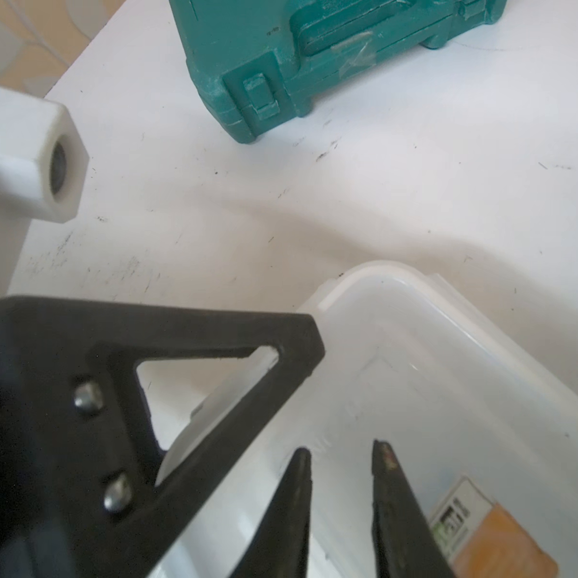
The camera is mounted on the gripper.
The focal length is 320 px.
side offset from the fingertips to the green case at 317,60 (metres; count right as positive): -0.016
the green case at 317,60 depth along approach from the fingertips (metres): 0.209
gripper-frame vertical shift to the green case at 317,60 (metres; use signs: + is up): 0.117
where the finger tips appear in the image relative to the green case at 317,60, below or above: below
